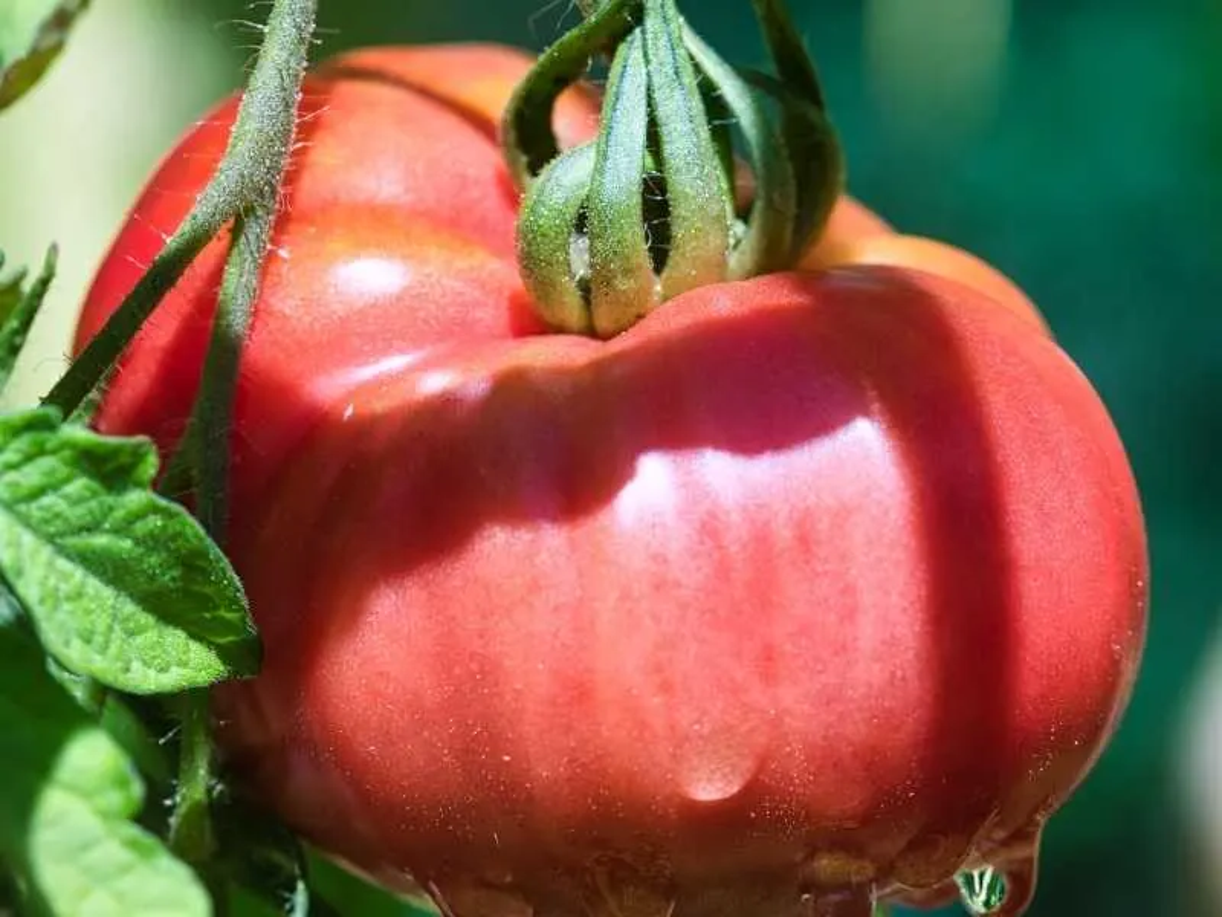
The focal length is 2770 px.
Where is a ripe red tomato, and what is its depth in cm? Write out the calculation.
Position in the image: (338, 243)
Opposite edges: (104, 431), (576, 92)
Size in pixels = √((576 - 104)² + (431 - 92)²) = 581 px
Actual size ≈ 6.2 cm
Distance = focal length × actual size / size in pixels = 2770 × 6.2 / 581 = 29.6 cm
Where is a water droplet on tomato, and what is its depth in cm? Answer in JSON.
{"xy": [717, 763], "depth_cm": 25.9}
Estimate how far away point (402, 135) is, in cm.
30.6
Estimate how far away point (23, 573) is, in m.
0.245
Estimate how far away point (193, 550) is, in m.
0.250
